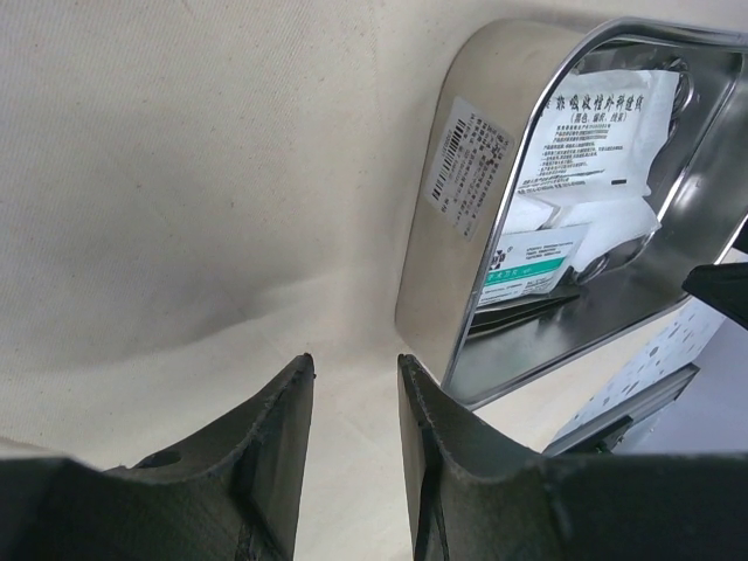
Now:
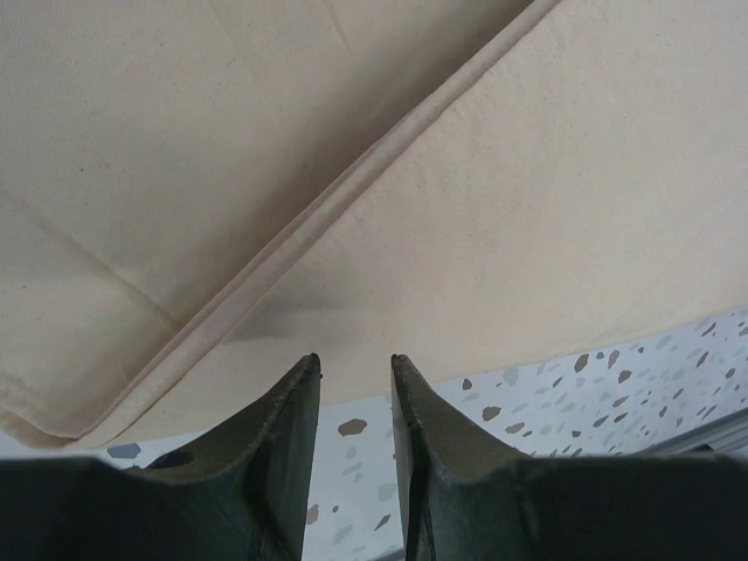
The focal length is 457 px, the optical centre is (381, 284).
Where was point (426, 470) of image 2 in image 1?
on the gripper
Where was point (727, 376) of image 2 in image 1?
[651, 354]
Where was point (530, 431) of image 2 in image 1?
hidden
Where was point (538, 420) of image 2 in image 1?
hidden
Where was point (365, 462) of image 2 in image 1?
hidden
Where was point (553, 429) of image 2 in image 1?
hidden
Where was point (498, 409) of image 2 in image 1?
hidden
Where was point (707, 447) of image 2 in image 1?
[628, 417]
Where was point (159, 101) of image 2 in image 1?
out of view
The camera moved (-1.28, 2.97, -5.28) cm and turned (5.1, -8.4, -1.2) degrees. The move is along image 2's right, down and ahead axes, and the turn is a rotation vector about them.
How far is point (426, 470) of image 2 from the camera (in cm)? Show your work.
Same point in image 1: it moves with the camera, so can't triangulate
Depth ≈ 6.2 cm
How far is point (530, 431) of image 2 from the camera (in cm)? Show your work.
Same point in image 1: hidden, so can't triangulate
Depth ≈ 37.8 cm
